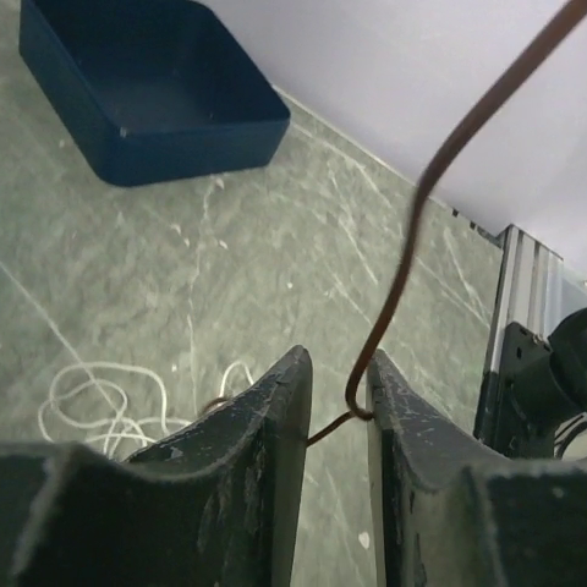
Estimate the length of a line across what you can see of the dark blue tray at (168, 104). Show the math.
Actual size ~ 20.5 cm
Edge pixels: (44, 92), (276, 92)
Apparent size = 276 - 44 = 232 px
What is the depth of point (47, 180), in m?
0.408
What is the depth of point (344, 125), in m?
0.707
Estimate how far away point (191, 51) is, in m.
0.570
